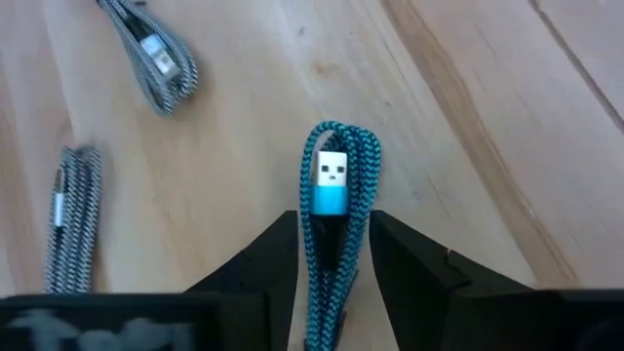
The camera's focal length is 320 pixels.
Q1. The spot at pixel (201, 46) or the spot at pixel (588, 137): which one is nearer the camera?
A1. The spot at pixel (588, 137)

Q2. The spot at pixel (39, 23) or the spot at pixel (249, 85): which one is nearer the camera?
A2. The spot at pixel (249, 85)

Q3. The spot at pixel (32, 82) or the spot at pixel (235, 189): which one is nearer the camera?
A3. The spot at pixel (235, 189)

